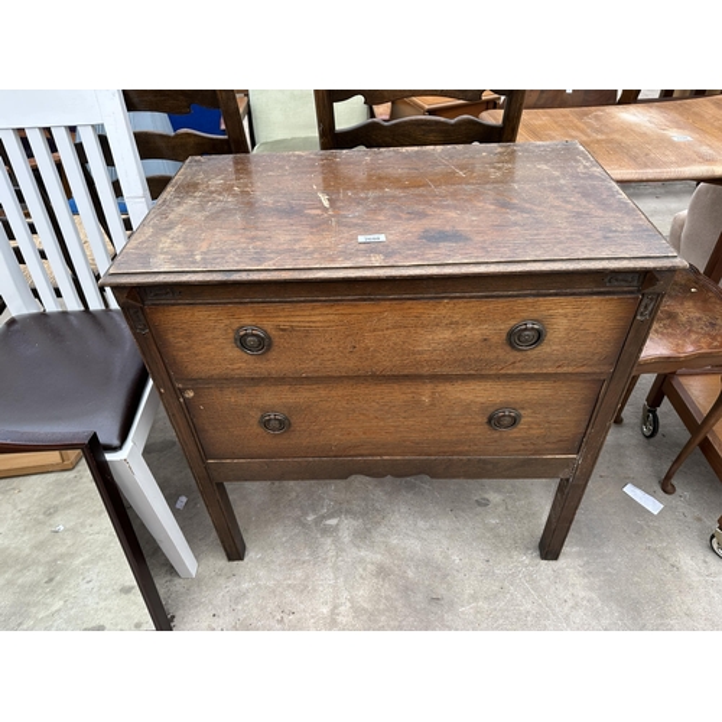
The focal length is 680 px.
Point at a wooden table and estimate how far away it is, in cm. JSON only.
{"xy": [394, 316], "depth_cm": 95.8}
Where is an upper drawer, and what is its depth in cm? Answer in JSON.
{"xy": [393, 335], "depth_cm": 97.8}
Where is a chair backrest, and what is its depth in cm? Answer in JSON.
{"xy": [415, 123], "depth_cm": 131.9}
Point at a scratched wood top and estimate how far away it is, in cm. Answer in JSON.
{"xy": [390, 207], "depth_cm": 103.9}
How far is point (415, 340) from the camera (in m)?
0.98
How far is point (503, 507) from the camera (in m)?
1.48
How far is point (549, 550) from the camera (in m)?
1.34
